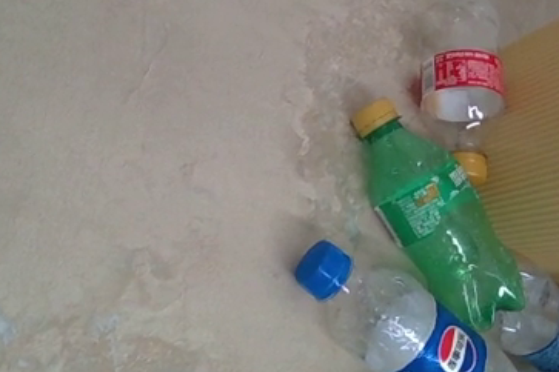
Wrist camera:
How far must the arm move sideways so the gripper is aligned with the green bottle at pixel (431, 214)? Answer: 104 millimetres right.
How far forward along the gripper's pointing direction does the blue-capped bottle at pixel (418, 335) sit relative to the gripper's fingertips? Answer: 173 millimetres.
What two moves in the plane perpendicular to the gripper's axis would put the TCP in line with the blue-capped bottle at pixel (418, 335)? Answer: 83 millimetres right; 185 millimetres down.
